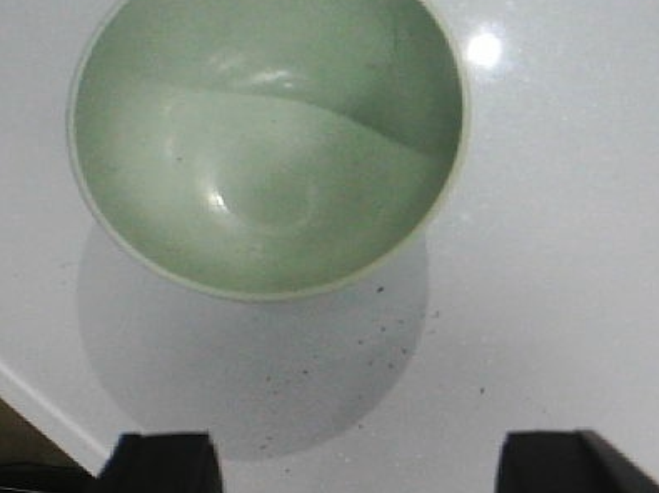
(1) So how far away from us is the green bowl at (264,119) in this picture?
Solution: ~327mm
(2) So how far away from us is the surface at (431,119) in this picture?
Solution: ~294mm
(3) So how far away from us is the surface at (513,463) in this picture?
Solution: ~104mm
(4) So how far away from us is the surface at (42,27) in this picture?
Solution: ~367mm
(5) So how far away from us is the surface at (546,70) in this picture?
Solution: ~353mm
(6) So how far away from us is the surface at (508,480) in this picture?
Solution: ~105mm
